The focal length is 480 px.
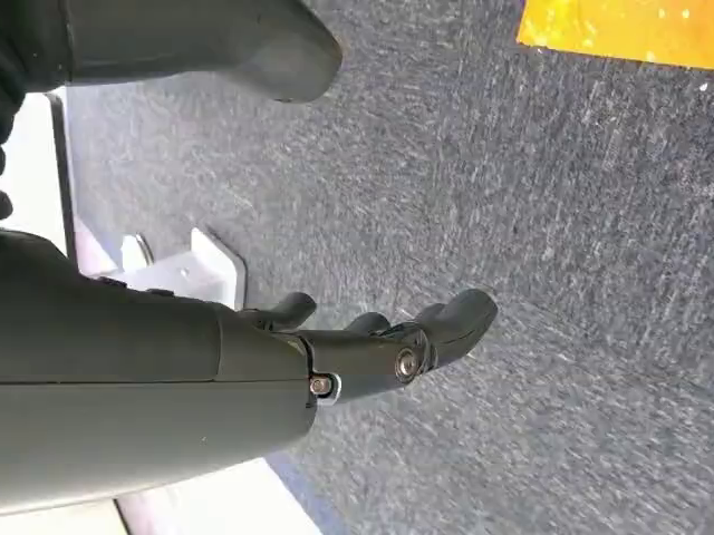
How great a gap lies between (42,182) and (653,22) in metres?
2.985

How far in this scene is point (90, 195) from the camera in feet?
7.998

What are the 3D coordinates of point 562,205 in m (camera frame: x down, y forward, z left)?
(-0.082, 0.633, -0.271)

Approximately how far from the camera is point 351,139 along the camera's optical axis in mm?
920

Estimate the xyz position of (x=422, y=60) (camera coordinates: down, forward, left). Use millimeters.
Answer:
(-329, 766, -104)

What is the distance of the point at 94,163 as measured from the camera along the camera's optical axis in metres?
2.288

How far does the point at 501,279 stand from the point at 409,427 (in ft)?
1.241

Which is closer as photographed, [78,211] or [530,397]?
[530,397]

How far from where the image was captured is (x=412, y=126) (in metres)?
0.805

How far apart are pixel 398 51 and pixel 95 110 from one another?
1.865m

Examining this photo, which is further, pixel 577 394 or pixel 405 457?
pixel 405 457

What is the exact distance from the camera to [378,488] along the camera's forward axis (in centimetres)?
104.9

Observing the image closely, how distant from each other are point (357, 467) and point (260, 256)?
0.572 meters

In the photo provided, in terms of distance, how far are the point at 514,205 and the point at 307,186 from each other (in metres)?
0.503

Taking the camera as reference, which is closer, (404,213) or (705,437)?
(705,437)

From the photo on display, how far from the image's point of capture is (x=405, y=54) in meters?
0.789

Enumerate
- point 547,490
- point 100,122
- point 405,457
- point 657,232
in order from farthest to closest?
point 100,122 → point 405,457 → point 547,490 → point 657,232

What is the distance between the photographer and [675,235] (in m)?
0.541

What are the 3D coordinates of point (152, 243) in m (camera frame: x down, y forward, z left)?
(-0.093, 1.881, 0.796)

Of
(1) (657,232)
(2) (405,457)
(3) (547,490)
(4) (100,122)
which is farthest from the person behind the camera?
(4) (100,122)

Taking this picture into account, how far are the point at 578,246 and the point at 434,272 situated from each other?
0.830ft

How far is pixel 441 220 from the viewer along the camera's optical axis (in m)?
0.792

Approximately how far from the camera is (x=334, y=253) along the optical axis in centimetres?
102.5
